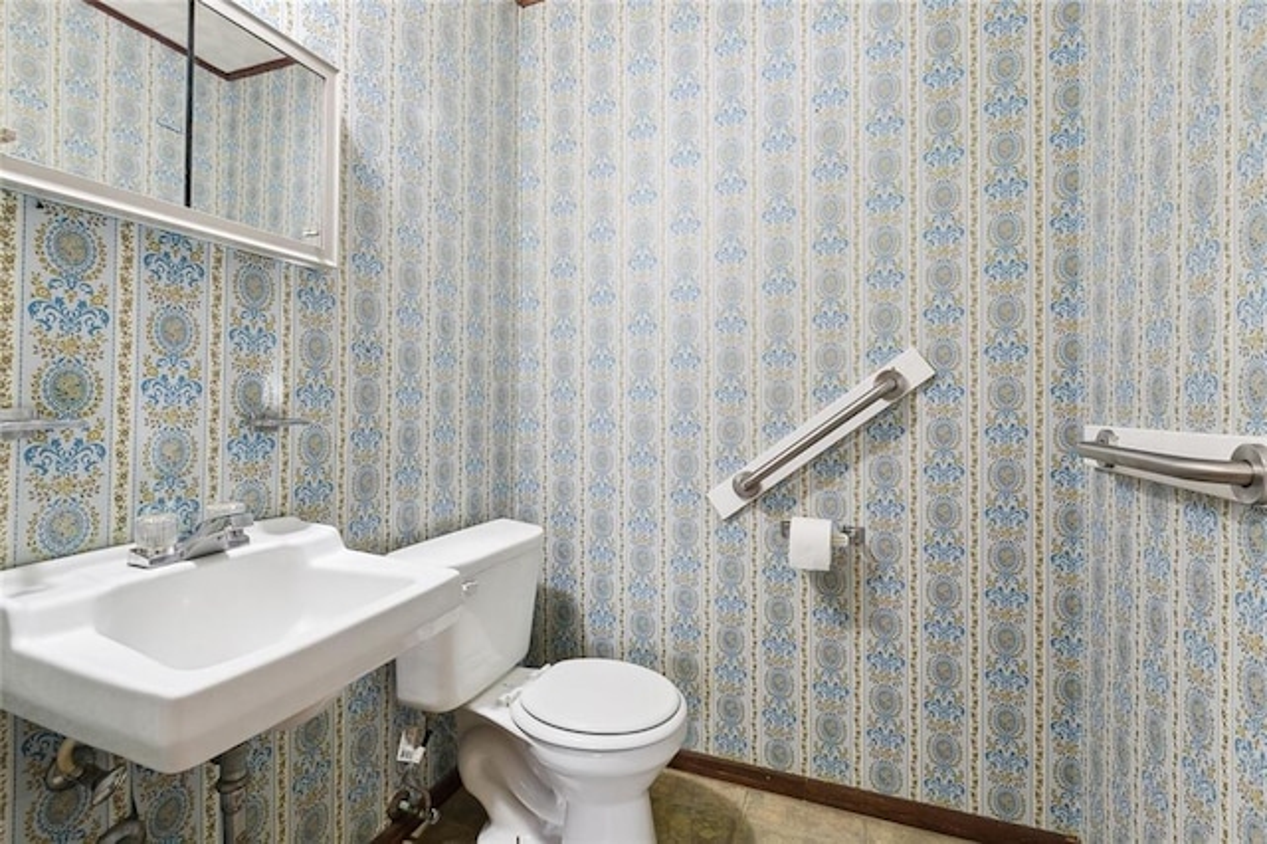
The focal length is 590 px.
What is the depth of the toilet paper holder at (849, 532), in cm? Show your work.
Edge pixels: (779, 529), (865, 537)
Real span ≈ 22.9 cm
Span in the image = √((865 - 779)² + (537 - 529)²) = 86 px
Distance from the camera = focal length × real span / span in the image = 590 × 22.9 / 86 = 157.1 cm
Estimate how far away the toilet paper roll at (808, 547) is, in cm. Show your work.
Edge pixels: (811, 517), (811, 571)
Real span ≈ 13.8 cm
Span in the image = 571 - 517 = 54 px
Distance from the camera = focal length × real span / span in the image = 590 × 13.8 / 54 = 150.8 cm
